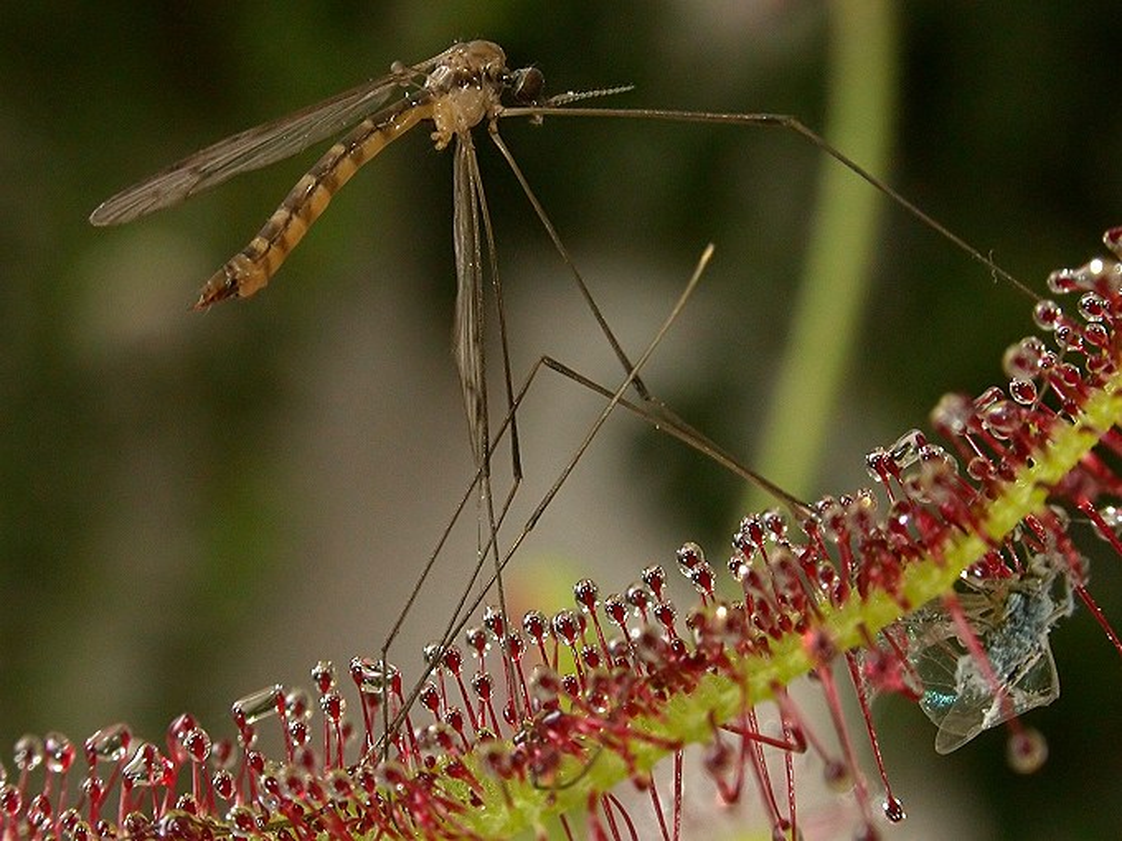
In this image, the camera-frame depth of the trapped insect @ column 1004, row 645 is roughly 3.7 cm.
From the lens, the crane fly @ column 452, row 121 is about 5.4 cm away.
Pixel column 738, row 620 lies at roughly 3.6 cm from the camera.
